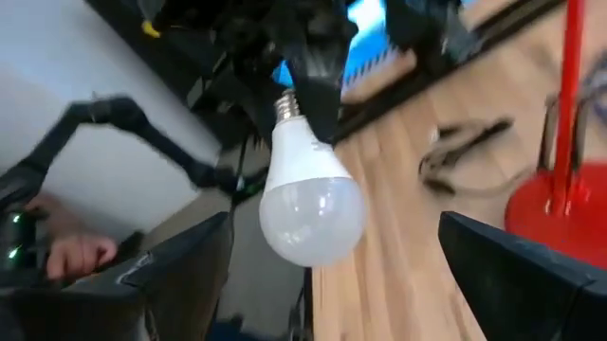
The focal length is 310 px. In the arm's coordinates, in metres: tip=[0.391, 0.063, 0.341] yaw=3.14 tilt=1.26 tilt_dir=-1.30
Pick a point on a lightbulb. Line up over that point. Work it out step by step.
Lightbulb: pixel (313, 213)
Spot straight below the gripper: below the picture
Offset right in the picture ~ -0.022 m
Offset up in the picture ~ 0.023 m
Picture right, in the arm's axes = (cos(yaw), sin(yaw)) = (cos(3.14), sin(3.14)) = (-1.000, 0.002)
Picture up, in the arm's axes = (-sin(yaw), cos(yaw)) = (-0.002, -1.000)
Move = offset right * picture right + offset up * picture up = -0.022 * (-1.000, 0.002) + 0.023 * (-0.002, -1.000) = (0.022, -0.023) m
New position = tip + move = (0.391, 0.063) + (0.022, -0.023) = (0.413, 0.040) m
Distance to move = sqrt(0.022**2 + (-0.023)**2) = 0.032 m
Already lined up (within 0.02 m)? 0.032 >= 0.02, so no
